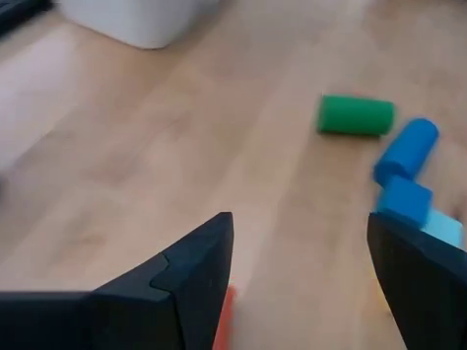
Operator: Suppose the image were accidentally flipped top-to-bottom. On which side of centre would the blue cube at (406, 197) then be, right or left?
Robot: right
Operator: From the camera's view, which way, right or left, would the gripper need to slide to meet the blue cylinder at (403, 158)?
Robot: right
